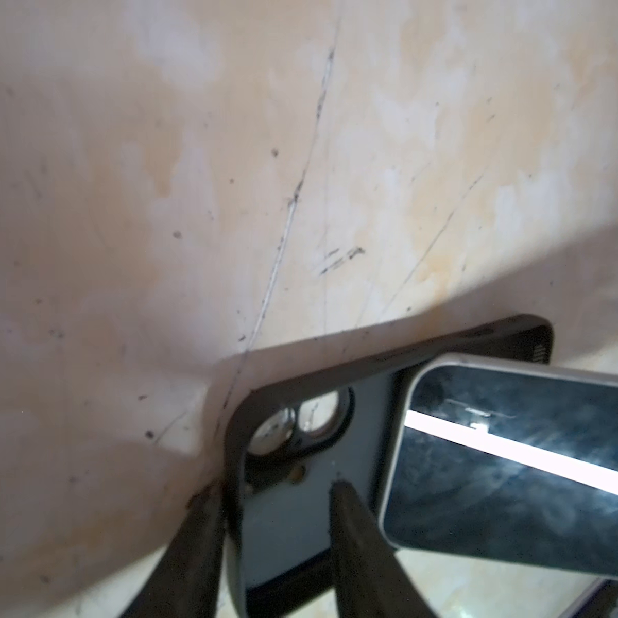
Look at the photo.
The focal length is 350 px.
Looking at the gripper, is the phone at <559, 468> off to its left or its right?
Right.
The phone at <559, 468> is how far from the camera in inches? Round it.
About 5 in.
